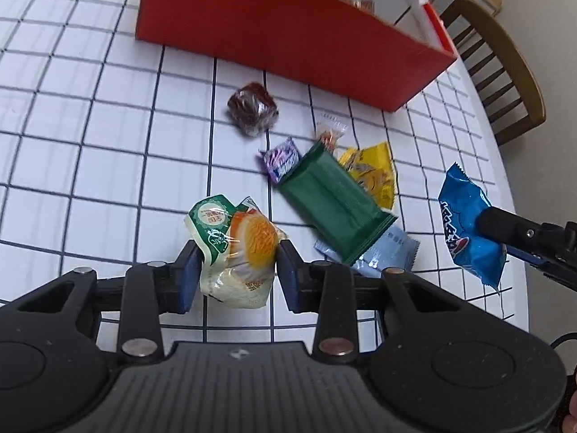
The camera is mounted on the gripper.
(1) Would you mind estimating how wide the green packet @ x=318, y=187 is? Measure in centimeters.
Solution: 4.7 centimeters
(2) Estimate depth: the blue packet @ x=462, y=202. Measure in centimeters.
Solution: 18.5 centimeters
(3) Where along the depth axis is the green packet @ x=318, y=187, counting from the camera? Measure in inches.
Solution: 9.9 inches
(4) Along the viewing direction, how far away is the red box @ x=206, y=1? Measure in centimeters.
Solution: 23.0 centimeters
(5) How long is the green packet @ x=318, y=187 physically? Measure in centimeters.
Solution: 8.5 centimeters
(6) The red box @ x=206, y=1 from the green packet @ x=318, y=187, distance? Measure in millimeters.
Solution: 165 millimeters
